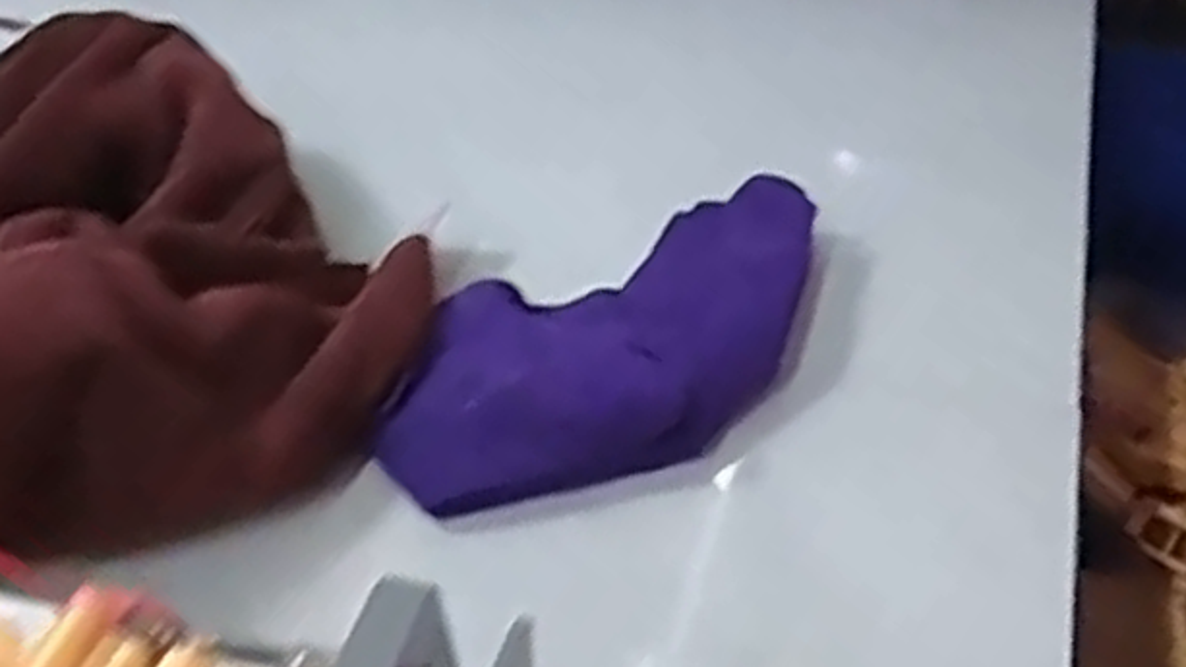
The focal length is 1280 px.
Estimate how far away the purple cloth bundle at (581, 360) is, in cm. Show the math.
Edge pixels: (372, 449), (807, 282)
Physical size ≈ 16.8 cm
Size in pixels = √((807 - 372)² + (449 - 282)²) = 466 px
Distance = focal length · physical size / size in pixels = 1280 · 16.8 / 466 = 46.1 cm
